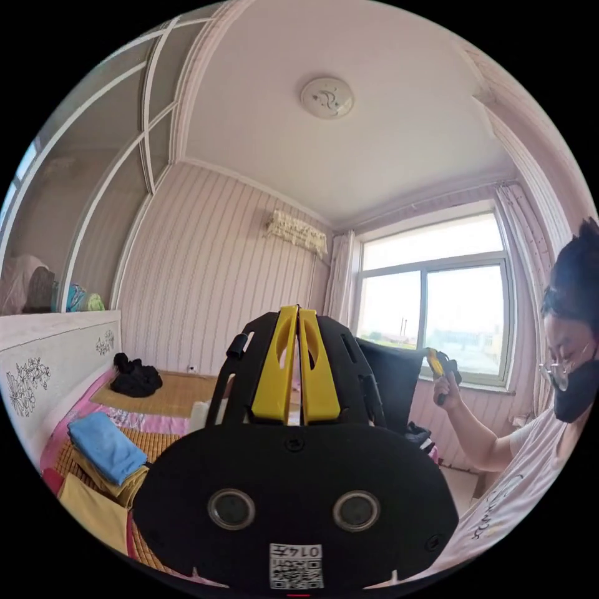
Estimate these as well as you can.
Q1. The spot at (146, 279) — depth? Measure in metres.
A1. Depth: 1.47 m.

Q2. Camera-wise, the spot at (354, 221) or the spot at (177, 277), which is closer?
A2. The spot at (177, 277) is closest.

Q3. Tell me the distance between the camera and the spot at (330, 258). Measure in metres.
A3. Close to 3.05 m.

